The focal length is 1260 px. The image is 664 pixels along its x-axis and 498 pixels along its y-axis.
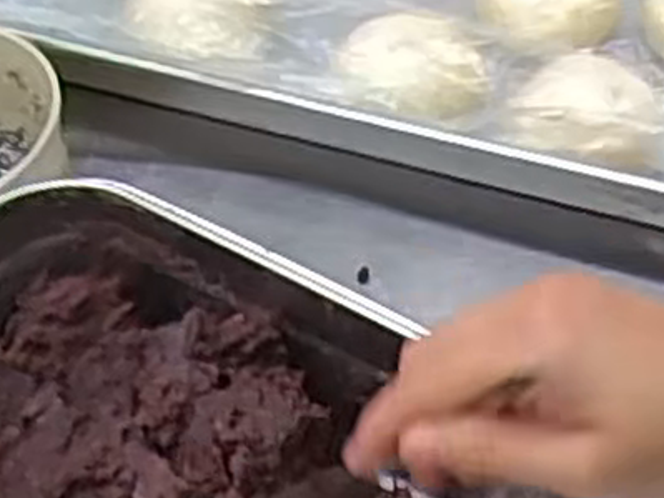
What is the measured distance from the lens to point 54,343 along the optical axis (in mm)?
516

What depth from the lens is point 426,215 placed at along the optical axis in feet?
2.091

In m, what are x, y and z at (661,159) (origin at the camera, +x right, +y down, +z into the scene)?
(0.152, -0.042, 0.575)

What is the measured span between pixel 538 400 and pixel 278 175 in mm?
339

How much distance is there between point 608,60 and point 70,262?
0.935ft

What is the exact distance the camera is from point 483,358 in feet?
1.211

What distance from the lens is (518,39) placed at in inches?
26.16

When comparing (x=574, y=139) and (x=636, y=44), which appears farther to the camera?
(x=636, y=44)

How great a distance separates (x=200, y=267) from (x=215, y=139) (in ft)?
0.577

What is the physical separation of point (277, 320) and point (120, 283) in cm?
8.5

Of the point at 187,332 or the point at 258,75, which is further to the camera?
the point at 258,75

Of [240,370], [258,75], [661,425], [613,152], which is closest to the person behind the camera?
[661,425]

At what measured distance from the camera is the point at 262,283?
1.662 ft

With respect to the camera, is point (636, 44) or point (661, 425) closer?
point (661, 425)

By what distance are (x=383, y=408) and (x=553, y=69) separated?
28.2cm

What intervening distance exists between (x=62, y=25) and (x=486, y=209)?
0.756 feet

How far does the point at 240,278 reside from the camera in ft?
1.688

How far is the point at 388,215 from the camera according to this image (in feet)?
2.095

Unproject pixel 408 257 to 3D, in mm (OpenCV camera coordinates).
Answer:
(38, 4, 623)

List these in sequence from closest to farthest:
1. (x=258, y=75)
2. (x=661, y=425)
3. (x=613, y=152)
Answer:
1. (x=661, y=425)
2. (x=613, y=152)
3. (x=258, y=75)

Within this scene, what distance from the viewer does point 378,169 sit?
654 mm

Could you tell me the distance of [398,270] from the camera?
619 mm

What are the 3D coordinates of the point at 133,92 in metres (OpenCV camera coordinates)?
(-0.106, -0.084, 0.701)
